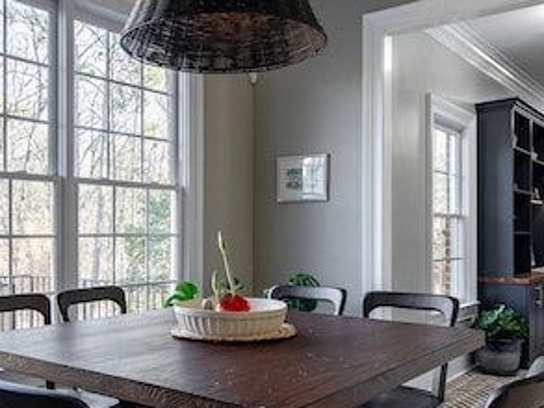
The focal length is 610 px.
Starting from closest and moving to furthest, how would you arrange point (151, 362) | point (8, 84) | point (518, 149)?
point (151, 362) < point (8, 84) < point (518, 149)

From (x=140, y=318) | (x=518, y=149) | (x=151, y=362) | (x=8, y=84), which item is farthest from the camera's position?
(x=518, y=149)

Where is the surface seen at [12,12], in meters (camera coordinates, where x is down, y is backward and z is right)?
(-0.95, -2.95, -1.29)

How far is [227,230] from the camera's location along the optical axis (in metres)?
4.18

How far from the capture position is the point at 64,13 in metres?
3.15

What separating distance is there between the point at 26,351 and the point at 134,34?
3.32 feet

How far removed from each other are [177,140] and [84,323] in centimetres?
195

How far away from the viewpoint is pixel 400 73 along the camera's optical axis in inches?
178

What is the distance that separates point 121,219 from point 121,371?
2.22 meters

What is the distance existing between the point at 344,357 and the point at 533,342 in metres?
4.89

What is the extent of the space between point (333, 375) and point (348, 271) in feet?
8.67

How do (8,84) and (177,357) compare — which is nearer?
(177,357)

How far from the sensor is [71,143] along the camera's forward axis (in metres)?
3.14

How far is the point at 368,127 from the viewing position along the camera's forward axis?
3973 mm

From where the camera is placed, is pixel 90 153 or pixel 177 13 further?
pixel 90 153

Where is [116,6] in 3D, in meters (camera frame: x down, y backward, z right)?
(-1.11, -3.41, -0.88)

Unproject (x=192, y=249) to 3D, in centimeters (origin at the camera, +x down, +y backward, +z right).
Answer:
(29, -387, -52)

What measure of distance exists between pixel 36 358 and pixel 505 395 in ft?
3.57

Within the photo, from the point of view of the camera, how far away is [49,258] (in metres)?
3.05

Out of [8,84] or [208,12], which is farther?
[8,84]

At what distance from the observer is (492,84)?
6.45 m

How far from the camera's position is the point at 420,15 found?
12.6 ft

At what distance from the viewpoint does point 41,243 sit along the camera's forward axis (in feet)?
9.90
